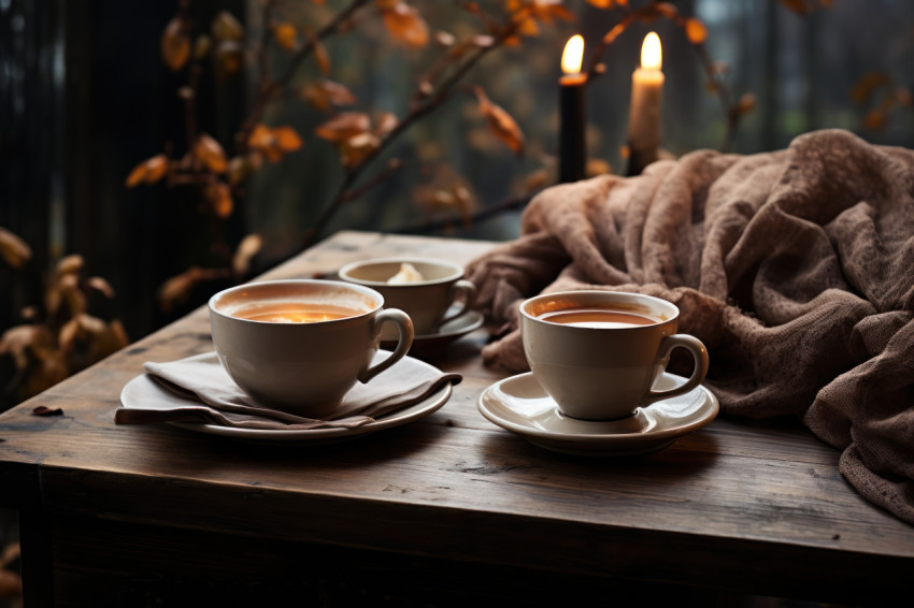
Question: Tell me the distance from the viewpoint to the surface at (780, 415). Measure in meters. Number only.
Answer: 0.846

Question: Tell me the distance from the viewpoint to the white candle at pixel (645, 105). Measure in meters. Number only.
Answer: 1.136

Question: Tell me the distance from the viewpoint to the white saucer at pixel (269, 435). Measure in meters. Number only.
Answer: 0.766

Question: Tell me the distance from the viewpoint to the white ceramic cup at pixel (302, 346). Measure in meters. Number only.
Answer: 0.772

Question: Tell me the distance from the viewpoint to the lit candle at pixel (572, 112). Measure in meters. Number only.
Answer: 1.126

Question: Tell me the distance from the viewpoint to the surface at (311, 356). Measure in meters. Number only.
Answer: 0.774

